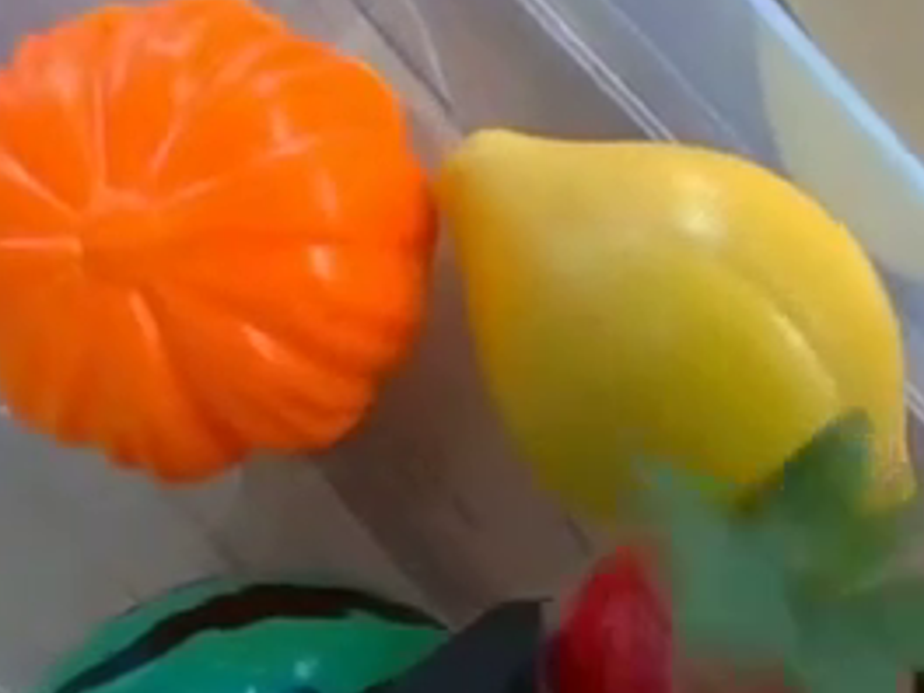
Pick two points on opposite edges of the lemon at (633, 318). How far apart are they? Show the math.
Real size ≈ 4.0 cm
Edge pixels: (473, 331), (885, 299)
Size in the image = √((885 − 473)² + (331 − 299)²) = 413 px
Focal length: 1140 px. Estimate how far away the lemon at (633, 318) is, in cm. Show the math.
Depth = focal length × real size ÷ size in the image = 1140 × 4.0 ÷ 413 = 11.0 cm
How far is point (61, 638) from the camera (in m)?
0.15
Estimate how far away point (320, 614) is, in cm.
12.3
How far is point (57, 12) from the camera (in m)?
0.14
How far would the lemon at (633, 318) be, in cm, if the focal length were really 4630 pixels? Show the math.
Depth = focal length × real size ÷ size in the image = 4630 × 4.0 ÷ 413 = 44.8 cm
